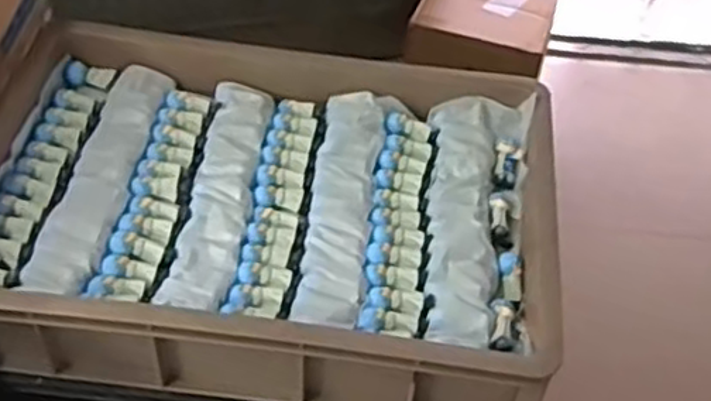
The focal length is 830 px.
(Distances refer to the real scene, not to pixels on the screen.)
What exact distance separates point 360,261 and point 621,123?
1.612 metres

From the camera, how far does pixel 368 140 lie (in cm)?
92.6

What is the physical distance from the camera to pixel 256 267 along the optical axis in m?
0.809

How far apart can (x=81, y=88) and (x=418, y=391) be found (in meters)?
0.535

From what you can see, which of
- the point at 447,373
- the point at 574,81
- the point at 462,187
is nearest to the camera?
the point at 447,373

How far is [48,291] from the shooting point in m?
0.758

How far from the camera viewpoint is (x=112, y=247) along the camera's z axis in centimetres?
80.8

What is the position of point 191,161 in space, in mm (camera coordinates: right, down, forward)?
(-175, -41, 904)

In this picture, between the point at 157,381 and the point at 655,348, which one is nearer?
the point at 157,381

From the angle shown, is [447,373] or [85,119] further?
[85,119]

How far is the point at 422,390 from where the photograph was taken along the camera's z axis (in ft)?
2.516

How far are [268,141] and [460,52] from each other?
3.553 ft

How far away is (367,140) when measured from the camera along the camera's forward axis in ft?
3.038

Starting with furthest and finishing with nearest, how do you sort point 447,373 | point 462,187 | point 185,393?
1. point 462,187
2. point 185,393
3. point 447,373

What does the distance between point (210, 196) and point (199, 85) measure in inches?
7.66

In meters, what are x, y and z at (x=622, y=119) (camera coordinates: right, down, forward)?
(0.735, -0.223, 2.241)

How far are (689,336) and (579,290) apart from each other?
0.276 m

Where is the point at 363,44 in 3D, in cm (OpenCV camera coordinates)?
(2.4, -42.2, 227.6)

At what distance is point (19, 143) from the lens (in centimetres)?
89.2

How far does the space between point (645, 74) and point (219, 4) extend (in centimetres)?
121.2

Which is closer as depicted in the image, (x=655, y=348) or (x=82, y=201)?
(x=82, y=201)

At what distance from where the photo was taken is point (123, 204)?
84.7cm

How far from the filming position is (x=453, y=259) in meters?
0.816
